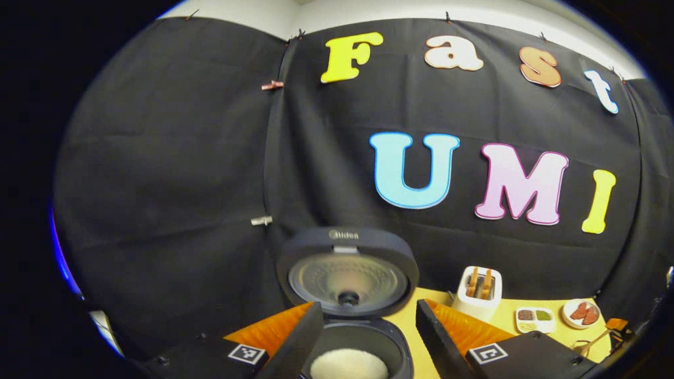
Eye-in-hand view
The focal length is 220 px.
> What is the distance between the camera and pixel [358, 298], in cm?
Approximately 34.3cm.
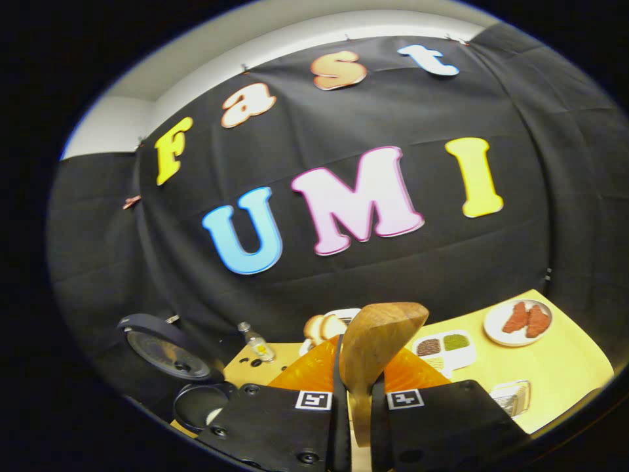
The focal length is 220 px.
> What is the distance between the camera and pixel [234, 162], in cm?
Approximately 73.3cm.
